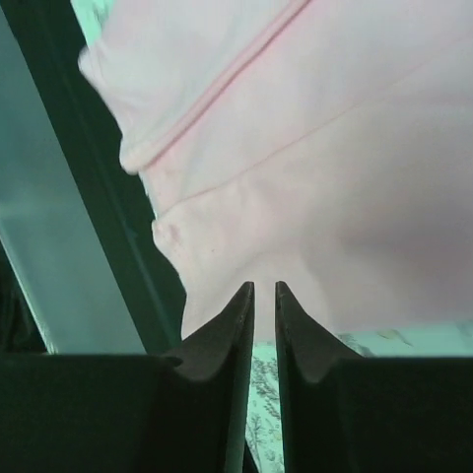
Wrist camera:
Which way should the end effector shift to line up with the pink cloth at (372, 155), left or right? Answer: right
How far forward of the tool tip is the pink cloth, along the tool axis, in cm? Leave out the unit. Answer: 6.0
